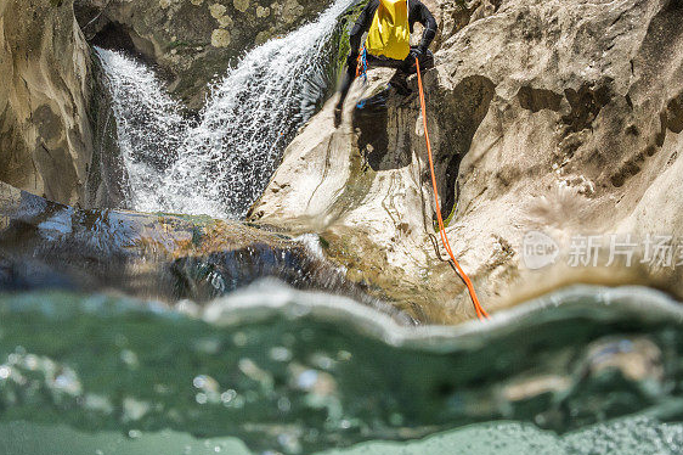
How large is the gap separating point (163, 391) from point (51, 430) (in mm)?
760

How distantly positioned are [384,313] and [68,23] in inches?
247

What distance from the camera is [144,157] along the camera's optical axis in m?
10.4

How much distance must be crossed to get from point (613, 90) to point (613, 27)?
2.26ft

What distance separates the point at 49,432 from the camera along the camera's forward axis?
3904mm

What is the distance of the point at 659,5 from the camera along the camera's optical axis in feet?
19.2

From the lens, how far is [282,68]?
10240mm

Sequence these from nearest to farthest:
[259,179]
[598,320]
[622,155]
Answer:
1. [598,320]
2. [622,155]
3. [259,179]

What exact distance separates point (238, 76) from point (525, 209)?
6148 mm

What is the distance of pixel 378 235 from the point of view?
612 centimetres

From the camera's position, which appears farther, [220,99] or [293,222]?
[220,99]

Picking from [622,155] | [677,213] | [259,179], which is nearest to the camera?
[677,213]

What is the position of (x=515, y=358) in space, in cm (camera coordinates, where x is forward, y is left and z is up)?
(363, -92, -69)

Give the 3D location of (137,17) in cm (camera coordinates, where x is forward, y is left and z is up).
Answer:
(1134, 342, 351)

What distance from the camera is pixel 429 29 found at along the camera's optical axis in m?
7.20

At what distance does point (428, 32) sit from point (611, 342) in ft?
14.5

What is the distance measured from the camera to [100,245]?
481 cm

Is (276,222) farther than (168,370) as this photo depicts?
Yes

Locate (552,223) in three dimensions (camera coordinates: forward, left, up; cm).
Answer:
(582, -177, 3)

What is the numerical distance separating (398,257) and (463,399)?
227 centimetres

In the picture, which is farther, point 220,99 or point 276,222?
point 220,99

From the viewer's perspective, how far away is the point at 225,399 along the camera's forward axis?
12.3ft

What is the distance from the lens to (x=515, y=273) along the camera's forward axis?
546cm
